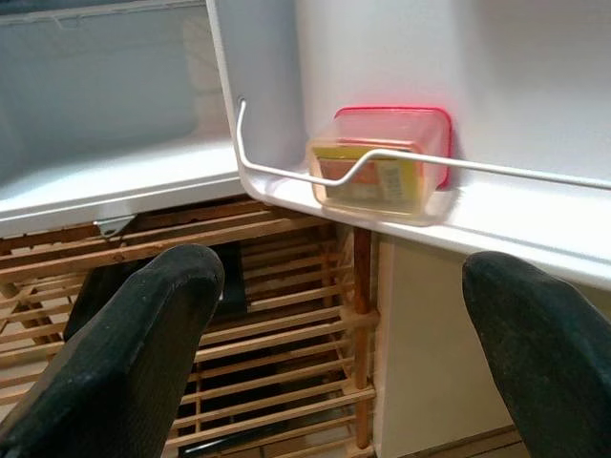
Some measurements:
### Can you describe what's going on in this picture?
Two dark gripper fingers reach toward an open fridge with a clear container behind a white wire rail on its door shelf, and a slatted wooden rack stands behind it.

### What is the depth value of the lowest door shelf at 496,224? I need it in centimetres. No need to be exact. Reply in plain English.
The camera sees the lowest door shelf at 496,224 at a depth of 24cm.

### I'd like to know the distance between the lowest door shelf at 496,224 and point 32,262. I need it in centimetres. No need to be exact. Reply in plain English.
A straight line from the lowest door shelf at 496,224 to point 32,262 would be 44cm long.

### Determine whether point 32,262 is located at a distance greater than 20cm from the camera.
yes

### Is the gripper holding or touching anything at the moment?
No, it looks open and empty

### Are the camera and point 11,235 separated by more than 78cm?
no

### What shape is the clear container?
Rectangular with rounded corners

